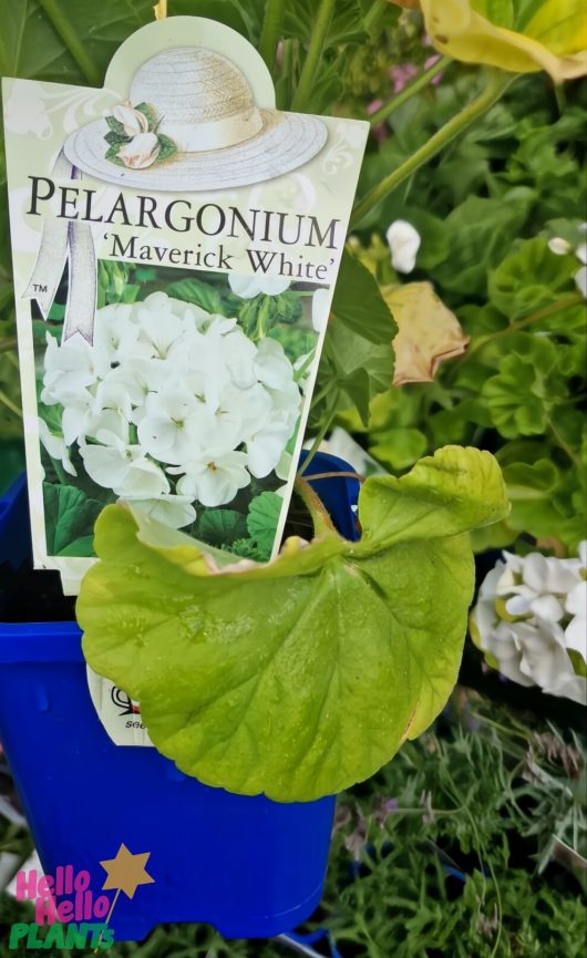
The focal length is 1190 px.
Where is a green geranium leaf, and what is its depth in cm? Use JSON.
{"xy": [294, 634], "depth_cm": 23.4}
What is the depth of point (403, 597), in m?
0.243
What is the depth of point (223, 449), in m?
0.253
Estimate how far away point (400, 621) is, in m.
0.244
